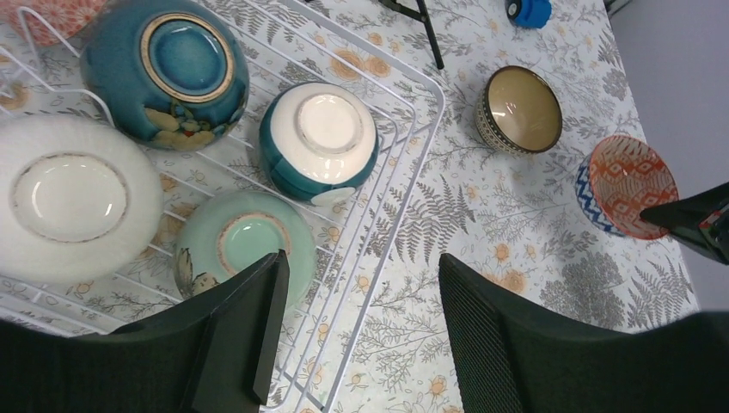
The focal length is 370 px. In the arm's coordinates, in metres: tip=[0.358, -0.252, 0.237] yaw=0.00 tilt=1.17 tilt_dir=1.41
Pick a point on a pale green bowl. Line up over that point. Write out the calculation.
Pale green bowl: at (244, 225)
Going straight down, the gripper lands at: (279, 288)
Offset right in the picture ~ -0.041 m
Offset up in the picture ~ 0.038 m
Picture right, in the arm's axes = (cos(yaw), sin(yaw)) = (cos(0.00), sin(0.00)) = (1.000, 0.000)
Picture up, in the arm's axes = (-sin(yaw), cos(yaw)) = (0.000, 1.000)
Move = offset right * picture right + offset up * picture up = -0.041 * (1.000, 0.000) + 0.038 * (0.000, 1.000) = (-0.041, 0.038) m
New position = tip + move = (0.358, -0.252) + (-0.041, 0.038) = (0.317, -0.214) m
Length of the move = sqrt((-0.041)**2 + 0.038**2) = 0.056 m
Lined up before the move (within 0.02 m)? 0.056 >= 0.02, so no
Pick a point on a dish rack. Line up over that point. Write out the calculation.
Dish rack: at (287, 33)
Going straight down, the gripper lands at: (279, 288)
Offset right in the picture ~ -0.012 m (as if seen from straight overhead; perspective puts the point's pixel right of the landing spot)
Offset up in the picture ~ 0.283 m
Picture right, in the arm's axes = (cos(yaw), sin(yaw)) = (cos(0.00), sin(0.00)) = (1.000, 0.000)
Picture up, in the arm's axes = (-sin(yaw), cos(yaw)) = (0.000, 1.000)
Move = offset right * picture right + offset up * picture up = -0.012 * (1.000, 0.000) + 0.283 * (0.000, 1.000) = (-0.012, 0.283) m
New position = tip + move = (0.358, -0.252) + (-0.012, 0.283) = (0.346, 0.031) m
Length of the move = sqrt((-0.012)**2 + 0.283**2) = 0.283 m
Lined up before the move (within 0.02 m)? 0.283 >= 0.02, so no
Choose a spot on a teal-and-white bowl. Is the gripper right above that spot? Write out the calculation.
Teal-and-white bowl: at (317, 132)
Going straight down, the gripper lands at: (279, 288)
Offset right in the picture ~ 0.009 m
Offset up in the picture ~ 0.120 m
Picture right, in the arm's axes = (cos(yaw), sin(yaw)) = (cos(0.00), sin(0.00)) = (1.000, 0.000)
Picture up, in the arm's axes = (-sin(yaw), cos(yaw)) = (0.000, 1.000)
Move = offset right * picture right + offset up * picture up = 0.009 * (1.000, 0.000) + 0.120 * (0.000, 1.000) = (0.009, 0.120) m
New position = tip + move = (0.358, -0.252) + (0.009, 0.120) = (0.367, -0.132) m
Length of the move = sqrt(0.009**2 + 0.120**2) = 0.120 m
Lined up (within 0.02 m)? 0.120 >= 0.02, so no
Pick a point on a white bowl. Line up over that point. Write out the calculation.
White bowl: at (79, 176)
Going straight down, the gripper lands at: (279, 288)
Offset right in the picture ~ -0.138 m
Offset up in the picture ~ 0.054 m
Picture right, in the arm's axes = (cos(yaw), sin(yaw)) = (cos(0.00), sin(0.00)) = (1.000, 0.000)
Picture up, in the arm's axes = (-sin(yaw), cos(yaw)) = (0.000, 1.000)
Move = offset right * picture right + offset up * picture up = -0.138 * (1.000, 0.000) + 0.054 * (0.000, 1.000) = (-0.138, 0.054) m
New position = tip + move = (0.358, -0.252) + (-0.138, 0.054) = (0.220, -0.198) m
Length of the move = sqrt((-0.138)**2 + 0.054**2) = 0.148 m
Lined up before the move (within 0.02 m)? 0.148 >= 0.02, so no
